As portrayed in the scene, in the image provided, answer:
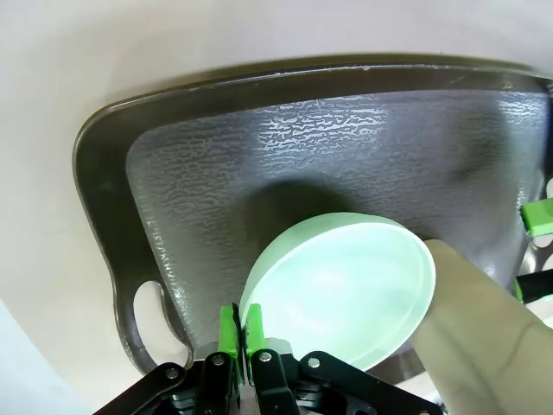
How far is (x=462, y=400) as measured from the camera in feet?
0.409

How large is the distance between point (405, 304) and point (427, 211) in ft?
0.243

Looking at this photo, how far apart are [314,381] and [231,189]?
10.9 centimetres

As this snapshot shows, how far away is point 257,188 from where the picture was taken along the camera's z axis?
0.171 metres

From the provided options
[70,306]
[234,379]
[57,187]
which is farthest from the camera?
[70,306]

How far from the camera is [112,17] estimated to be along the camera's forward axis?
11.8cm

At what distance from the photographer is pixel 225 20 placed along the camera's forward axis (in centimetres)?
13.1

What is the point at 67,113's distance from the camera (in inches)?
5.26

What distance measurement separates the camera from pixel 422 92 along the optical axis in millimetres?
163

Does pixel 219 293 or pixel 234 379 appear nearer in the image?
pixel 234 379

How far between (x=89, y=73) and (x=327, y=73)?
11.6 centimetres

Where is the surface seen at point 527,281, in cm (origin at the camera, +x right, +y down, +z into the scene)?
(20.5, 5.3, 18.5)

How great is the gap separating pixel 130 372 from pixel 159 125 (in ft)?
0.673

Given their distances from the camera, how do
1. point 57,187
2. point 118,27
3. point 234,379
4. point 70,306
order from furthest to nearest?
point 70,306
point 57,187
point 118,27
point 234,379

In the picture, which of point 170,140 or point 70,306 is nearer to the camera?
point 170,140

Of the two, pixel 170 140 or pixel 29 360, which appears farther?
pixel 29 360

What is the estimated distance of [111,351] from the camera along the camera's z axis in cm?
21.0

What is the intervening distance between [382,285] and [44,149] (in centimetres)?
20.3

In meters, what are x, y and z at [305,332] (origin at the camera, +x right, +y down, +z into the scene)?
(0.021, 0.068, 0.171)

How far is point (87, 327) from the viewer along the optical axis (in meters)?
0.195

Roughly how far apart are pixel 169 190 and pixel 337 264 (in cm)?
9.7

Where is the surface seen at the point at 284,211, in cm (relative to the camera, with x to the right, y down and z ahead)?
(0.9, -0.2, 18.0)

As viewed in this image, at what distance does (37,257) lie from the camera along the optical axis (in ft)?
0.538
